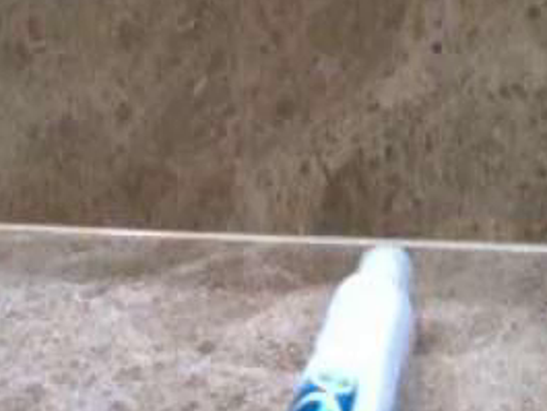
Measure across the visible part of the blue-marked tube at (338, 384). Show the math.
Physical size: about 3.6 cm
Edge pixels: (299, 377), (398, 397)
Size in pixels = sqrt((398 - 299)^2 + (397 - 377)^2) = 101 px
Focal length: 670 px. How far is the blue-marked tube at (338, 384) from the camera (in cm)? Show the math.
Depth = focal length * physical size / size in pixels = 670 * 3.6 / 101 = 23.9 cm
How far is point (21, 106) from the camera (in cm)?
43.5
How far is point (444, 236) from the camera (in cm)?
37.4
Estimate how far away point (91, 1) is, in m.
0.397
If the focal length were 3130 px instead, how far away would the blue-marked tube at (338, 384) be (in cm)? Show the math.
Depth = focal length * physical size / size in pixels = 3130 * 3.6 / 101 = 111.6 cm
